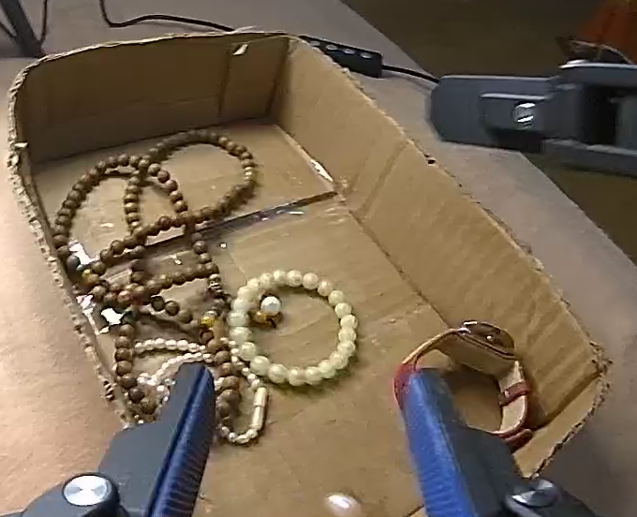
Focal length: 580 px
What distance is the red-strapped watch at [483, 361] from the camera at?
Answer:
24.5 cm
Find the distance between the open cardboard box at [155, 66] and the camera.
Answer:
28.7 cm
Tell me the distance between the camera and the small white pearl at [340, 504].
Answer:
20.6 cm
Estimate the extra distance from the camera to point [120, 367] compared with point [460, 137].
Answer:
6.7 cm
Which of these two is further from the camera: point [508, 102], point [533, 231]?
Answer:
point [533, 231]
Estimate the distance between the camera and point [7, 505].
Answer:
17.4 cm
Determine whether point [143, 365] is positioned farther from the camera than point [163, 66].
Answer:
no
